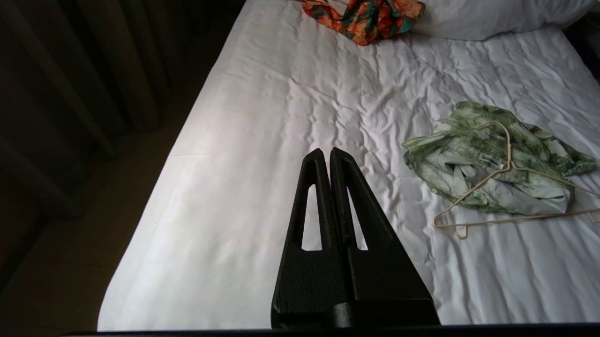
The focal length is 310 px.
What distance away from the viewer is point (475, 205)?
24.18 inches

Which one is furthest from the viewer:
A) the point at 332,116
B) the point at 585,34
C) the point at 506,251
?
the point at 585,34

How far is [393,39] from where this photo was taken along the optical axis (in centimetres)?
98.9

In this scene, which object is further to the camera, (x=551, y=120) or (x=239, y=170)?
(x=551, y=120)

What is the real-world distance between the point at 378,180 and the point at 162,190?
1.424 ft

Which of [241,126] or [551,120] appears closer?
[241,126]

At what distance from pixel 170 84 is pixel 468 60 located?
1325 mm

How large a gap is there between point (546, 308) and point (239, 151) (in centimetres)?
63.2

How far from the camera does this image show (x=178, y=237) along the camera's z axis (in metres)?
0.519

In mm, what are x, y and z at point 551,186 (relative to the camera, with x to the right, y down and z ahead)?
(519, 28, 617)

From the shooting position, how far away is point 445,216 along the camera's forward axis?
0.607 meters

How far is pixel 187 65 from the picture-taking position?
165.9 centimetres

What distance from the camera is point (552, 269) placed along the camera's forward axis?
1.811 ft

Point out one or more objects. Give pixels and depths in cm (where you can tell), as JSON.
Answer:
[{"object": "shirt", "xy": [492, 164], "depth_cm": 63.8}, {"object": "hanger", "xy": [508, 154]}]

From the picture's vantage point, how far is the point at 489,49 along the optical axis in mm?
990

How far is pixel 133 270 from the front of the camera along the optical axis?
485 mm

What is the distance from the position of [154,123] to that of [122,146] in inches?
7.34

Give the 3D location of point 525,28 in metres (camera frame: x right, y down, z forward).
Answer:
(0.785, -0.504, 1.041)
